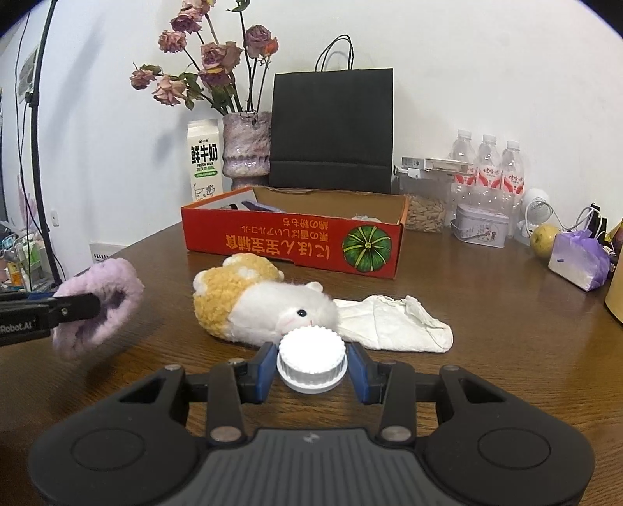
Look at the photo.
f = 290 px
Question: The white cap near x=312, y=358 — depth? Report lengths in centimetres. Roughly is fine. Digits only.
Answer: 14

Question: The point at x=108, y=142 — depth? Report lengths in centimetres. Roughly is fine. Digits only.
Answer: 77

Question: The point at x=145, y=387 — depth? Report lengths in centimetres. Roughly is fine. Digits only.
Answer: 7

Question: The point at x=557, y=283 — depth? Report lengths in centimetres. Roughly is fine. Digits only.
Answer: 34

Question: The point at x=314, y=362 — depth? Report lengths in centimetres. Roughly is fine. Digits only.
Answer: 13

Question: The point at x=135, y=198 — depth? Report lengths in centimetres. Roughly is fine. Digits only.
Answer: 84

